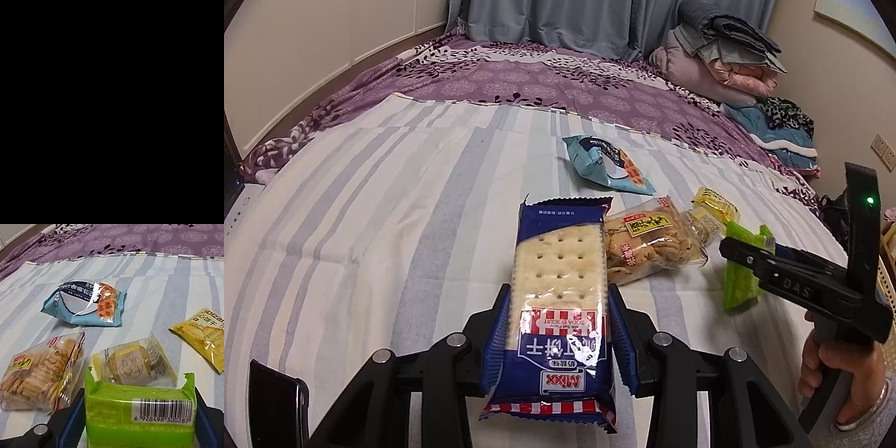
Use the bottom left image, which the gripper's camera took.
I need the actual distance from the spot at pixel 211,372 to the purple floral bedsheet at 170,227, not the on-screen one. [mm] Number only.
666
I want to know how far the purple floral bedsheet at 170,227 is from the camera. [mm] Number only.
629
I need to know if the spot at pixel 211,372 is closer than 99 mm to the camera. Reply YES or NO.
NO
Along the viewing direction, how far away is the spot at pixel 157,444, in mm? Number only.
84
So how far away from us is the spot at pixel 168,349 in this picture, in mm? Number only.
180
